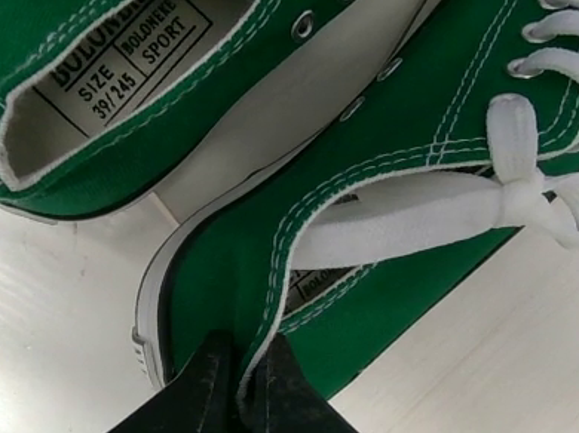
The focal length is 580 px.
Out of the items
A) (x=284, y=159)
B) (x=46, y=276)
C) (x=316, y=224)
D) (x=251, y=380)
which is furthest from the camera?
(x=46, y=276)

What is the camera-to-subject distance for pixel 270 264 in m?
0.129

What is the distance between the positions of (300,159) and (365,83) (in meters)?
0.069

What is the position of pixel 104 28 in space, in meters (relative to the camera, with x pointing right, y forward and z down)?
(-0.051, 0.165, -0.052)

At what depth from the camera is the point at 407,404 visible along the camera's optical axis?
0.729 feet

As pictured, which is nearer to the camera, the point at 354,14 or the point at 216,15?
the point at 216,15

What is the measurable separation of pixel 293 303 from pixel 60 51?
8.0 centimetres

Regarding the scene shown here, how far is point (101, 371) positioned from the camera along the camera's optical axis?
0.240 m

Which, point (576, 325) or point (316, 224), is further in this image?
point (576, 325)

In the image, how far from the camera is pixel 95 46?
16.4cm

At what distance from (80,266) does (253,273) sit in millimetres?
133

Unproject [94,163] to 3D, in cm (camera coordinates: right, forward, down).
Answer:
(-4.1, 12.1, -1.1)

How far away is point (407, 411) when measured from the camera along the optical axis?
0.222m

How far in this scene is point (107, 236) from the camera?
24.2cm

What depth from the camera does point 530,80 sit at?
14.8 centimetres

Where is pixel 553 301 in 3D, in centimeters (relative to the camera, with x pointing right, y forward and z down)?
(11.2, 24.7, 3.7)

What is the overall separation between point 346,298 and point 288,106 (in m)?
0.074

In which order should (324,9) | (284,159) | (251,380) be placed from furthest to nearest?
(284,159), (324,9), (251,380)

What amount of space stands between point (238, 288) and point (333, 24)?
113 millimetres

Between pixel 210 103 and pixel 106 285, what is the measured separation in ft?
0.409

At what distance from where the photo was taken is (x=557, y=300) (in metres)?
0.248

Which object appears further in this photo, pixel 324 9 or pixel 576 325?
pixel 576 325

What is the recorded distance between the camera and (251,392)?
97 millimetres
